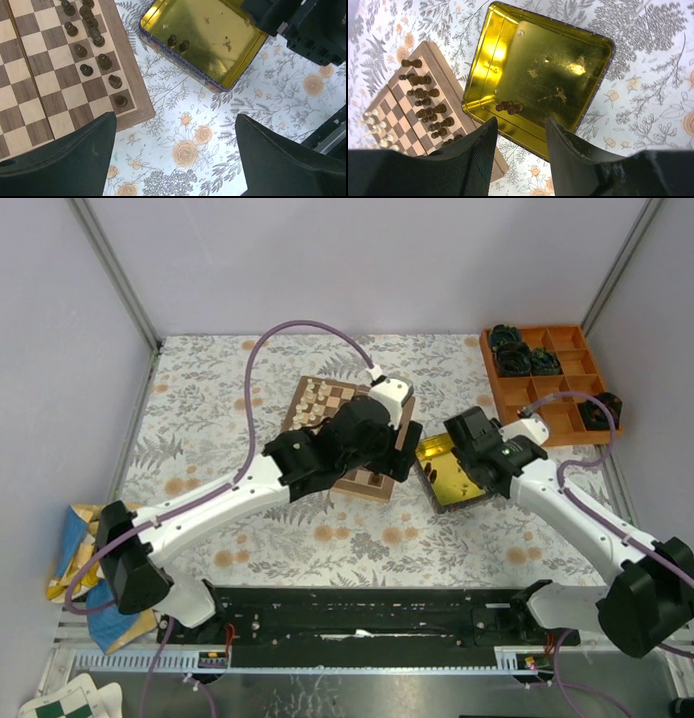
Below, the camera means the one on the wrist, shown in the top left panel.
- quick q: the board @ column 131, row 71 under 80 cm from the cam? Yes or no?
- yes
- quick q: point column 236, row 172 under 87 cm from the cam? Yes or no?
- yes
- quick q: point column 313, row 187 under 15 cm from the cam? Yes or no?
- yes
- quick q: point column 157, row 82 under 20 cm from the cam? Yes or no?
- no
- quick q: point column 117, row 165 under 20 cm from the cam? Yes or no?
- no
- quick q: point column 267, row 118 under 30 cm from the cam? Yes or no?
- no
